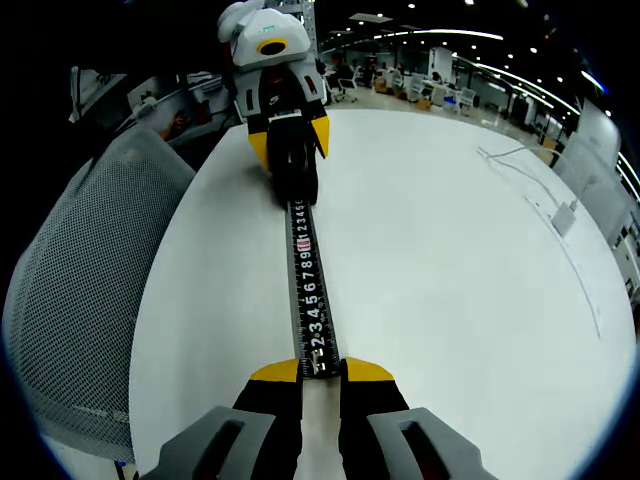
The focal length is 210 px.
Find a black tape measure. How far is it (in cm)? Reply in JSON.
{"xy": [316, 335], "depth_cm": 12.6}
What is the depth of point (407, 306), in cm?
14.2
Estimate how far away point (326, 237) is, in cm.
18.9
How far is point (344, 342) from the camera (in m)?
0.130
